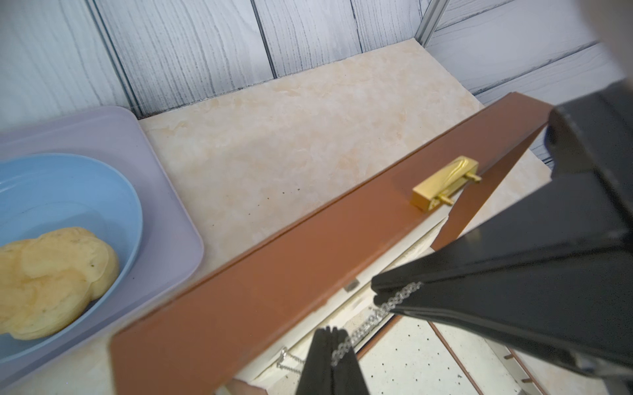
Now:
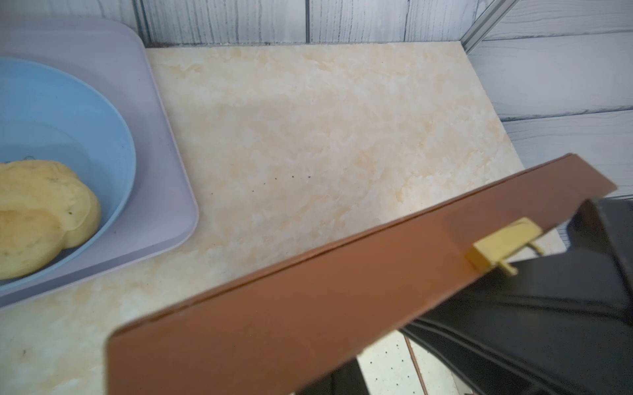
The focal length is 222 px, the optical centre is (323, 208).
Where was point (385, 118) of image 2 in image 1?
[359, 121]
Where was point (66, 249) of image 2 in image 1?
[93, 300]
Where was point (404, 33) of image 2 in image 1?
[359, 46]
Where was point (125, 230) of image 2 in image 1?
[141, 274]
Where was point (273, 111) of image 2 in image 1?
[255, 141]
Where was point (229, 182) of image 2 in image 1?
[227, 211]
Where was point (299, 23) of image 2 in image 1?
[264, 64]
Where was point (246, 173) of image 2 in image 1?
[240, 200]
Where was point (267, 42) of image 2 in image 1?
[240, 88]
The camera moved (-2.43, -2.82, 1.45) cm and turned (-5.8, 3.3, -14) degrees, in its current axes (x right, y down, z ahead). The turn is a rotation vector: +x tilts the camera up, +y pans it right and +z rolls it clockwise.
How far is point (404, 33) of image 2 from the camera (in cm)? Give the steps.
Match in image 1: (359, 46)
Lens distortion: small, but non-square pixels can throw off triangulation
Depth by eye ≈ 43.2 cm
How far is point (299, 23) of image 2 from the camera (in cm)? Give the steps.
Match in image 1: (264, 64)
Lens distortion: small, but non-square pixels can throw off triangulation
Depth by eye ≈ 34.2 cm
